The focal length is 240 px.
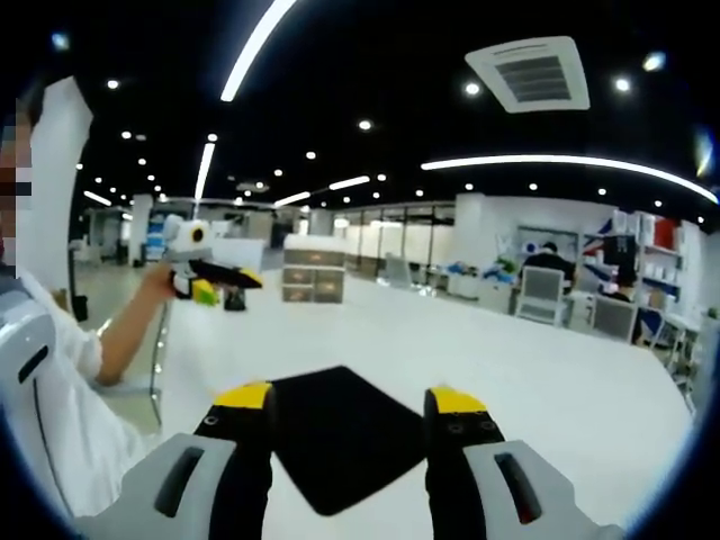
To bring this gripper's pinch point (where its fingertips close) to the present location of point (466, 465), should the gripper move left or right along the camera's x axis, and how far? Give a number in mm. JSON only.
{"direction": "right", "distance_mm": 21}

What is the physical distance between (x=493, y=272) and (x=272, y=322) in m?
2.776

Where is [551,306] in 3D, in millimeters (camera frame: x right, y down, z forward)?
(1797, 251, 1618)

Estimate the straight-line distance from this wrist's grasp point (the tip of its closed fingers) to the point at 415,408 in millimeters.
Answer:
250

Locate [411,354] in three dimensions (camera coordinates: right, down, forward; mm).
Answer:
(128, 173, 514)

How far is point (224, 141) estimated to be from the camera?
3160 mm

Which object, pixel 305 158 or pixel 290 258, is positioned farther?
pixel 305 158

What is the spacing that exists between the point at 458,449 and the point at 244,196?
673.9 centimetres

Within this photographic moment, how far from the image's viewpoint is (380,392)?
36.1 centimetres

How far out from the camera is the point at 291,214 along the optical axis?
5679mm

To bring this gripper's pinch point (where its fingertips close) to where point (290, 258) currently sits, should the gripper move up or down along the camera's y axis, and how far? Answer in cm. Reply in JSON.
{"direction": "up", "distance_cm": 13.0}

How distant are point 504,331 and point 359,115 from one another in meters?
3.113

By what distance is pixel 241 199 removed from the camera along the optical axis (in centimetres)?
570.1

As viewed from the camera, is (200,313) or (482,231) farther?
(482,231)

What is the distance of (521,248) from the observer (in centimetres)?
394.4

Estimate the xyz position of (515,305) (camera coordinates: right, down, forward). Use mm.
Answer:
(1765, 289, 2178)

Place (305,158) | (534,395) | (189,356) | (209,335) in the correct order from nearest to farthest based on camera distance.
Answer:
1. (534,395)
2. (189,356)
3. (209,335)
4. (305,158)

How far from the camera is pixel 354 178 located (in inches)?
198.94

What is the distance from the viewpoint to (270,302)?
856 mm

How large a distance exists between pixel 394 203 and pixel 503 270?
3.710 m

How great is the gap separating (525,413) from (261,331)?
0.606 m

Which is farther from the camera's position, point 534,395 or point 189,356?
point 189,356

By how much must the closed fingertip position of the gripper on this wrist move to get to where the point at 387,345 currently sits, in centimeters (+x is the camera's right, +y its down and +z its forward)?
(6.7, 10.5, 42.7)

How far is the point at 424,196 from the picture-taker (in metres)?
5.378

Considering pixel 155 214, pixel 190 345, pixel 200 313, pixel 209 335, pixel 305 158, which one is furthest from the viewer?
pixel 155 214

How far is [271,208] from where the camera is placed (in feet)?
18.680

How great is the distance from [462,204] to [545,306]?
12.232 ft
